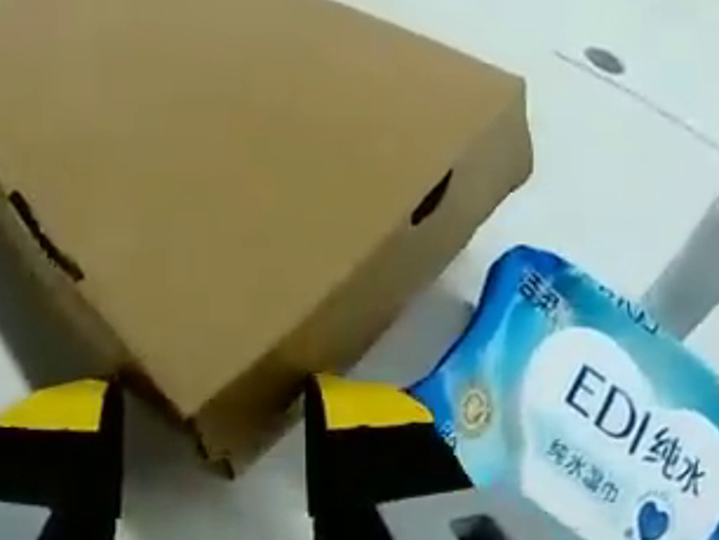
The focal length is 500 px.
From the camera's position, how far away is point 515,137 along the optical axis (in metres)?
0.167

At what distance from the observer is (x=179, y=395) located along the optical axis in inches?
3.59

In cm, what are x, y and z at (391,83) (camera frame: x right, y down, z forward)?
(1.2, -6.0, 15.5)

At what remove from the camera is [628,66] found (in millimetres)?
371

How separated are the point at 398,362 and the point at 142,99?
0.138 meters

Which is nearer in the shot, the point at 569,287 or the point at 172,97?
the point at 172,97

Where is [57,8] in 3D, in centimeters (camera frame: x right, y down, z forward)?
(-14.2, -12.5, 18.1)

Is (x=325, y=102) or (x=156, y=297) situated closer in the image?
(x=156, y=297)

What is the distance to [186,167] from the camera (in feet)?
0.414

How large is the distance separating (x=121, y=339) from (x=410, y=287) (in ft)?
0.261

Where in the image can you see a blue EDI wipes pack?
[609,444]

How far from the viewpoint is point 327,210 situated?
0.123 meters

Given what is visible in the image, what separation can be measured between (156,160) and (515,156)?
0.403 ft

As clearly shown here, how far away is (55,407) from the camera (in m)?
0.085

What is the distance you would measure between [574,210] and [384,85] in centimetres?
15.9

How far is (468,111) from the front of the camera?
5.90 inches

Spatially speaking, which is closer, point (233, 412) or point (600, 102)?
point (233, 412)

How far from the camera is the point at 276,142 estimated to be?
0.443 ft
